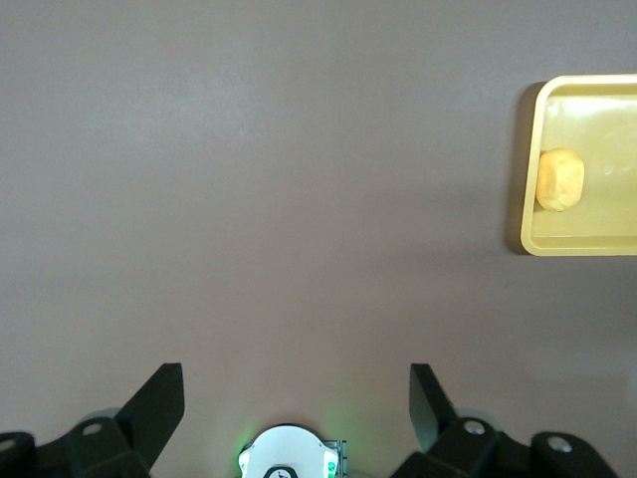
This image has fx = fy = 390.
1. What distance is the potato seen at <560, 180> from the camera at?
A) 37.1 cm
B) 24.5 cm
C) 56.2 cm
C
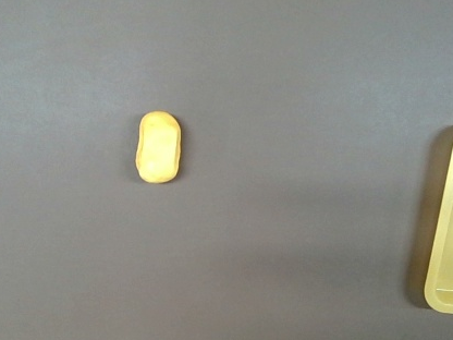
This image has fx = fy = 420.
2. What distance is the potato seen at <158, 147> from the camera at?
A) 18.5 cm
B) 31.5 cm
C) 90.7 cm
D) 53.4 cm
D
